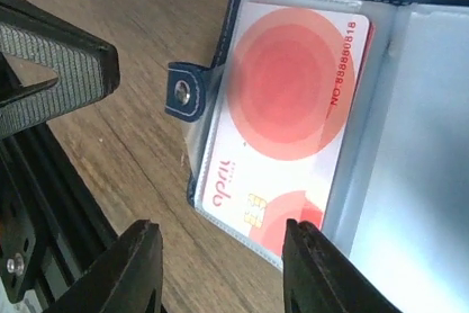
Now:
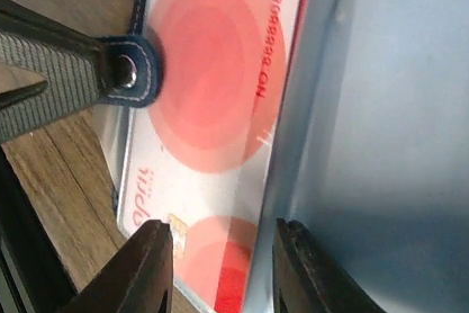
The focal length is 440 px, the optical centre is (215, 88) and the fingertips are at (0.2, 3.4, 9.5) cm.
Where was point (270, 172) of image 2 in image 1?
[339, 157]
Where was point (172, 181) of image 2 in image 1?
[253, 168]
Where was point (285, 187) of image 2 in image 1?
[350, 167]
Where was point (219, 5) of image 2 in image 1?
[300, 40]
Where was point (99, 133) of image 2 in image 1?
[179, 136]
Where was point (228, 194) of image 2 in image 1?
[304, 175]
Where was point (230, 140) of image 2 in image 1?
[306, 135]
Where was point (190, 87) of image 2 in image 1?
[272, 98]
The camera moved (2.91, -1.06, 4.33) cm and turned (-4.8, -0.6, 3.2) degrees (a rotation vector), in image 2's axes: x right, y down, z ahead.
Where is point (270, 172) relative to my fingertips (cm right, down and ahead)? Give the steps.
In image 1: (339, 157)
Lens distortion: small
Corrected for the turn = (339, 157) rotated by (4.8, 0.6, -3.2) degrees = (345, 113)
Shift in x = 345 − 270 = 75 px
Pixels from centre = 345 − 215 = 130 px
Depth = (focal length × move right − pixels from centre × move ahead) ÷ shift = (440 × 2.91 − 130 × 4.33) ÷ 75 = (1280.4 − 562.9) ÷ 75 = 717.5 ÷ 75 = 9.6 cm
Right of the camera = (x − centre x) × depth ÷ focal length = (270 − 215) × 9.6 ÷ 440 = 1.2 cm
Down from the camera = (y − centre y) × depth ÷ focal length = (172 − 88) × 9.6 ÷ 440 = 1.8 cm
Offset = (right, down, depth) − fingertips = (1.2, 1.8, 9.6) − (0.2, 3.4, 9.5) = (1.0, -1.6, 0.1) cm
Would the fingertips close on that exact spot? maybe
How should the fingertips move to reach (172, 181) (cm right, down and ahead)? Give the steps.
In image 1: (253, 168)
Lens distortion: small
Corrected for the turn = (253, 168) rotated by (4.8, 0.6, -3.2) degrees = (261, 128)
Shift in x = 261 − 172 = 89 px
Pixels from centre = 261 − 215 = 46 px
Depth = (focal length × move right − pixels from centre × move ahead) ÷ shift = (440 × 2.91 − 46 × 4.33) ÷ 89 = (1280.4 − 199.18) ÷ 89 = 1081.22 ÷ 89 = 12.1 cm
Right of the camera = (x − centre x) × depth ÷ focal length = (172 − 215) × 12.1 ÷ 440 = -1.2 cm
Down from the camera = (y − centre y) × depth ÷ focal length = (181 − 88) × 12.1 ÷ 440 = 2.6 cm
Offset = (right, down, depth) − fingertips = (-1.2, 2.6, 12.1) − (0.2, 3.4, 9.5) = (-1.4, -0.8, 2.6) cm
Would the fingertips close on that exact spot? no
